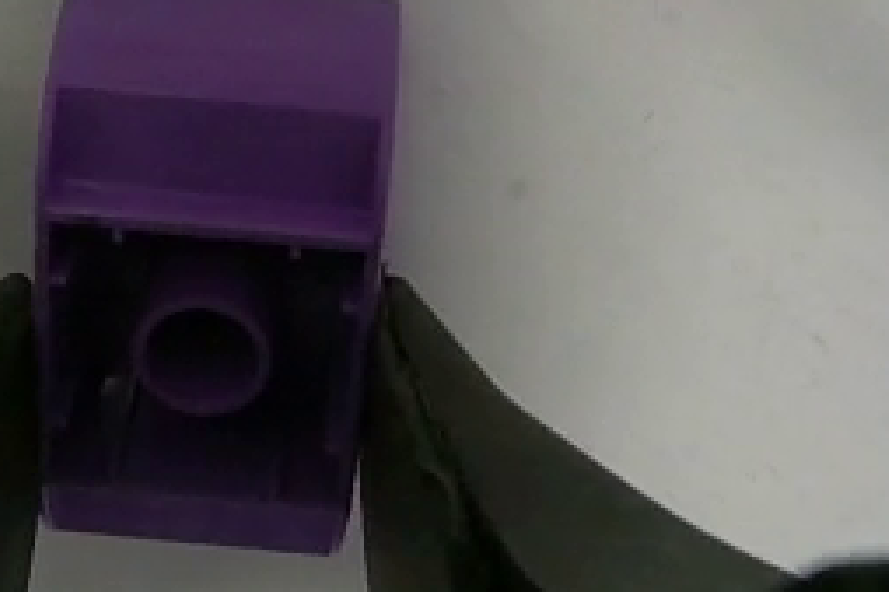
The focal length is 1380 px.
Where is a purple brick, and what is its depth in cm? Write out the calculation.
Pixel: (218, 117)
Opposite edges: (41, 247), (379, 278)
Size in the image = √((379 - 41)² + (278 - 247)²) = 339 px
True size ≈ 3.0 cm
Distance from the camera = focal length × true size / size in the image = 1380 × 3.0 / 339 = 12.2 cm
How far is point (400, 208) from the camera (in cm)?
14.8
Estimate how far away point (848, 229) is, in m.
0.14
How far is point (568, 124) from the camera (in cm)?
14.2
